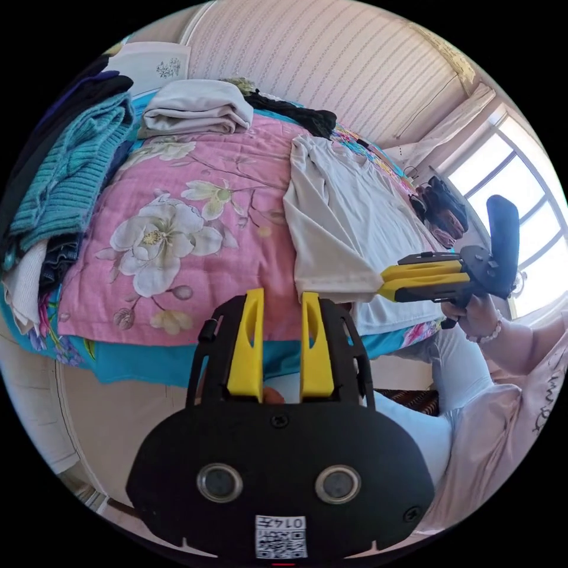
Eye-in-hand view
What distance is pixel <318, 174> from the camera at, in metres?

0.306 metres

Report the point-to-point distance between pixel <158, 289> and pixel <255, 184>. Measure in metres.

0.201 metres

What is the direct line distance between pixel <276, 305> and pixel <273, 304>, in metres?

0.003 metres

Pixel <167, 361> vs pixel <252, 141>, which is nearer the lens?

pixel <167, 361>

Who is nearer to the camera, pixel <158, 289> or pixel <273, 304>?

pixel <158, 289>

